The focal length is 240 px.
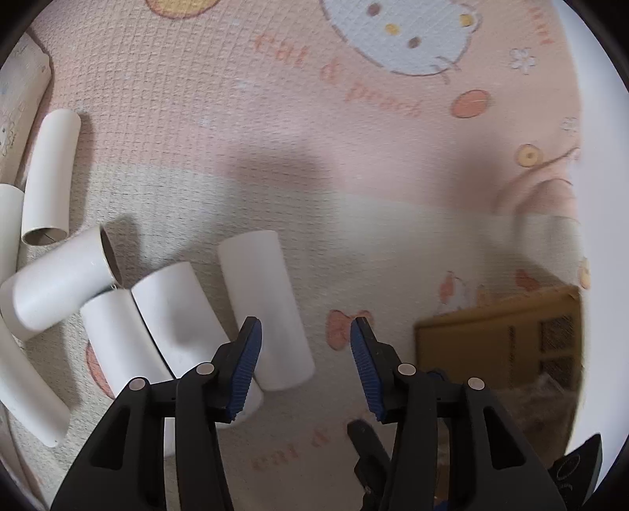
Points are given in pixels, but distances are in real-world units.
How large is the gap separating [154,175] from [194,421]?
175 millimetres

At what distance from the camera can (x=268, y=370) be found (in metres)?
0.142

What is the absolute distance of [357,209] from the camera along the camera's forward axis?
0.250 m

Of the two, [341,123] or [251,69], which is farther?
[341,123]

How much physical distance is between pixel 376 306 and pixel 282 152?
174 millimetres

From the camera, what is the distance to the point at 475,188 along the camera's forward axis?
35.7 cm

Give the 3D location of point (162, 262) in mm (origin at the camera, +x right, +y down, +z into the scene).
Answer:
(-104, 1, 148)

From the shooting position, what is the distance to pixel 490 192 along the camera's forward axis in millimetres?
367

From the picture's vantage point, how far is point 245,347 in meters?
0.097

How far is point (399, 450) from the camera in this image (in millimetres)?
45

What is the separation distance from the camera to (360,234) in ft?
0.800

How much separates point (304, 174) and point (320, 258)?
0.082 m

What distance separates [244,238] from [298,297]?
0.072m

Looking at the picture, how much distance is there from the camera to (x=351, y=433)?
0.187 meters

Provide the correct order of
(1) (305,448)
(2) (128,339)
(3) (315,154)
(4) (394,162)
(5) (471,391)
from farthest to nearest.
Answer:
(4) (394,162)
(3) (315,154)
(1) (305,448)
(2) (128,339)
(5) (471,391)

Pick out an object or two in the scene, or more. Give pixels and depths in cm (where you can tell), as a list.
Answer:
- printed carton (19, 98)
- brown cardboard box (499, 337): 16.1 cm

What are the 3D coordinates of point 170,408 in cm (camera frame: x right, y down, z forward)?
(-5.0, 5.3, 6.4)

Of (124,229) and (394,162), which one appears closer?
(124,229)
